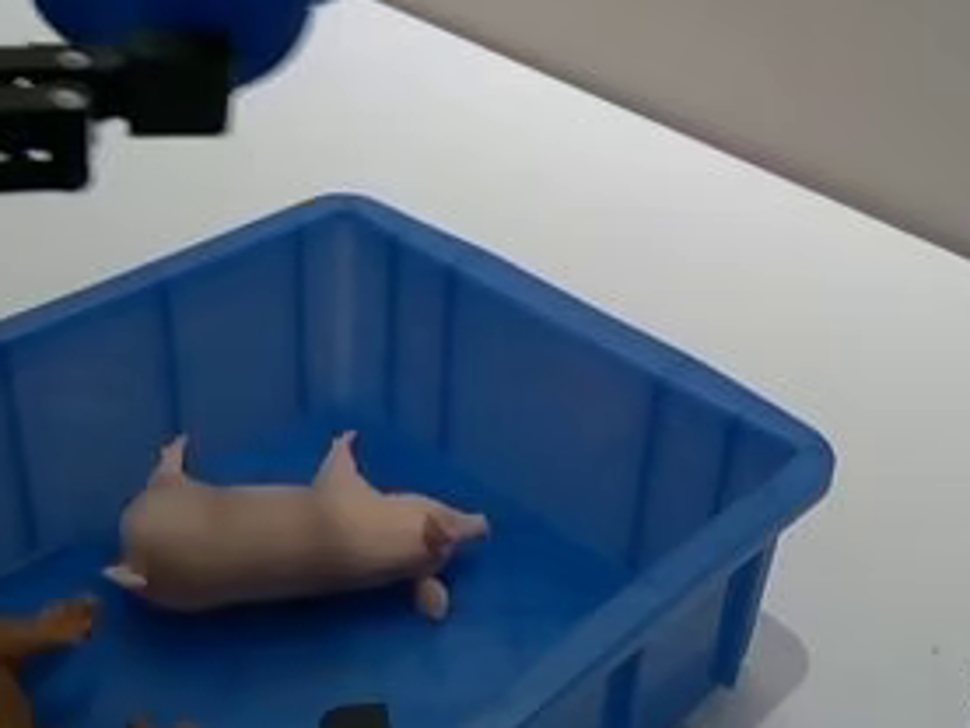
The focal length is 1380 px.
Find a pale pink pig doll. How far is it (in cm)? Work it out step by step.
Position in the image: (204, 547)
Edge pixels: (125, 517), (489, 527)
Span in pixels = √((489 − 125)² + (527 − 517)²) = 364 px
Real span ≈ 9.4 cm
Depth = focal length × real span / span in pixels = 1380 × 9.4 / 364 = 35.6 cm
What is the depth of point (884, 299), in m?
0.546
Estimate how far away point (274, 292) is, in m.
0.399
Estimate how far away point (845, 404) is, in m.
0.487
